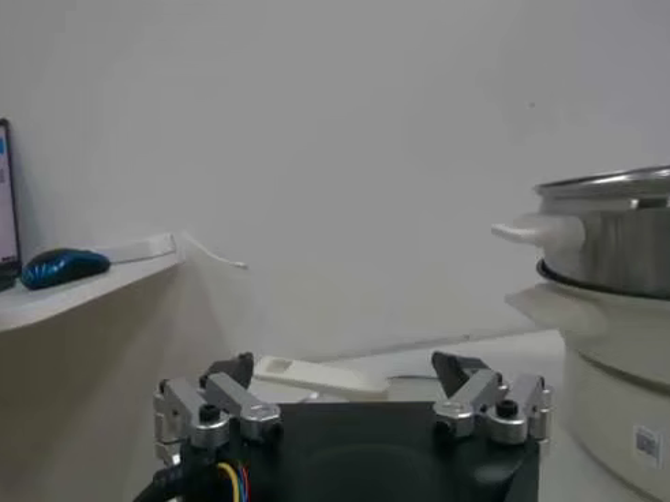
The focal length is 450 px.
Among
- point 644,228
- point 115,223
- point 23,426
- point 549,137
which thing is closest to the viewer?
point 644,228

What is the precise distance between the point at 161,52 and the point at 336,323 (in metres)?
0.476

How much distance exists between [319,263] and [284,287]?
6.6cm

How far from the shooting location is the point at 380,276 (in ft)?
2.210

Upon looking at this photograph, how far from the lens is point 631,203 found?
273 mm

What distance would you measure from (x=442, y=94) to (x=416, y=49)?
0.071 meters

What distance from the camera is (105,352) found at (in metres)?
0.714

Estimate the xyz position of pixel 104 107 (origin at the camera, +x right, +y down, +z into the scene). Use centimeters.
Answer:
(-34.5, -21.5, 65.7)

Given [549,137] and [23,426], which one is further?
[23,426]

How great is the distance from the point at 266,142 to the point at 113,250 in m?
0.262

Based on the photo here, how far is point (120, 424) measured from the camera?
0.733m

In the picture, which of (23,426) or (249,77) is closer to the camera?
(249,77)

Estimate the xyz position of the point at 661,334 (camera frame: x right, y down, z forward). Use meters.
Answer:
(0.197, 0.051, 0.274)

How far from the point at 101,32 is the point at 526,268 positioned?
70.9 cm

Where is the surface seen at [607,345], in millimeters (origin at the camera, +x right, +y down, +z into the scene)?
(186, 65, 308)

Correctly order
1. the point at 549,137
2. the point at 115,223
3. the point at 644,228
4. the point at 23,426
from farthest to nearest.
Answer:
the point at 23,426, the point at 115,223, the point at 549,137, the point at 644,228

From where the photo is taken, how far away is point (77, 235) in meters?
0.682

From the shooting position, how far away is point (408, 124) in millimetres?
639

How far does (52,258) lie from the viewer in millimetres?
468

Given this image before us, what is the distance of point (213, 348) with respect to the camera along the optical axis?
2.313 ft

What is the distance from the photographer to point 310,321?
0.690 meters

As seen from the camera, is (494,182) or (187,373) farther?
(187,373)

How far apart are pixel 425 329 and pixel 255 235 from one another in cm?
29.2
